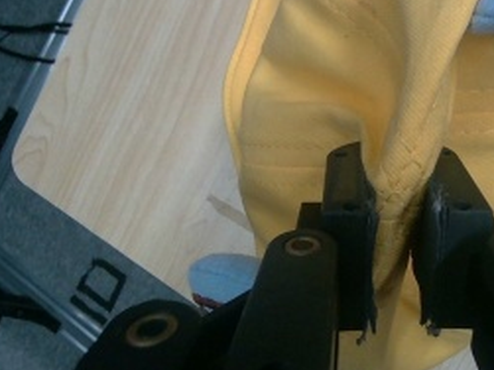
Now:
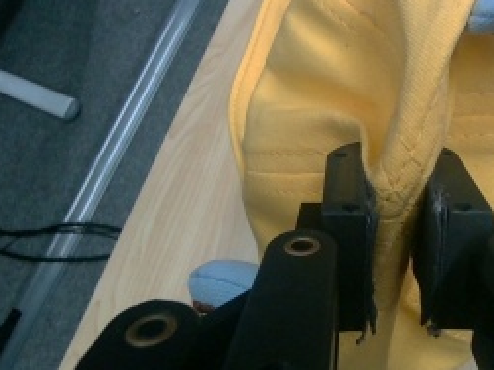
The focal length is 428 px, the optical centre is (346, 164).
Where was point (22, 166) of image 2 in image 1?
out of view
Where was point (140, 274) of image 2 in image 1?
[119, 30]
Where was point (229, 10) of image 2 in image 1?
out of view
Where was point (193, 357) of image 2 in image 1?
on the gripper
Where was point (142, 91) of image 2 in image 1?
out of view
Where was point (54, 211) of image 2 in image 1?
[48, 9]
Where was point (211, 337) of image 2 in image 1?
on the gripper
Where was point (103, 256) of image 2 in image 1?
hidden
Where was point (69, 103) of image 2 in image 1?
out of view
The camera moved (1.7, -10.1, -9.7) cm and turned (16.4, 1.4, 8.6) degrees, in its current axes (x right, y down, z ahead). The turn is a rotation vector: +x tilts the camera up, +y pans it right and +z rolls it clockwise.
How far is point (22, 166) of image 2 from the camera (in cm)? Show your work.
Same point in image 1: out of view, so can't triangulate
Depth: about 134.5 cm
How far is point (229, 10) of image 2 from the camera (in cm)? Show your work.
Same point in image 1: out of view, so can't triangulate
Depth: about 54.5 cm
